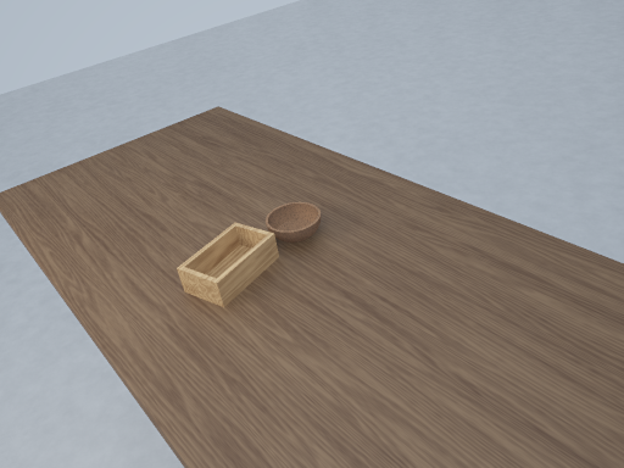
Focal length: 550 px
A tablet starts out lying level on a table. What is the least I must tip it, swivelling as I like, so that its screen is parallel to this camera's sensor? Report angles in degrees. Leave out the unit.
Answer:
57
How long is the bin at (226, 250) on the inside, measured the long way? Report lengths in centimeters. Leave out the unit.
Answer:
10.5
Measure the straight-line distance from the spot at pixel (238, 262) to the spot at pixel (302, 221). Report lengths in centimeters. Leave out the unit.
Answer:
16.0
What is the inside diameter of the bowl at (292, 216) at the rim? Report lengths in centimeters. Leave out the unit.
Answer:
7.5
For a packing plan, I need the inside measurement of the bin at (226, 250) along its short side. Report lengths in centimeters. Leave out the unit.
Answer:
5.9
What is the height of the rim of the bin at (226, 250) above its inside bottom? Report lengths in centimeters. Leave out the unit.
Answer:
3.3
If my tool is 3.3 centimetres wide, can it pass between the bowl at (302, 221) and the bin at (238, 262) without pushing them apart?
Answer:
Nope
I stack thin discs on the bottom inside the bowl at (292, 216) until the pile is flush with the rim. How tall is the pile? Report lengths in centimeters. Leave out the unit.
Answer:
2.3
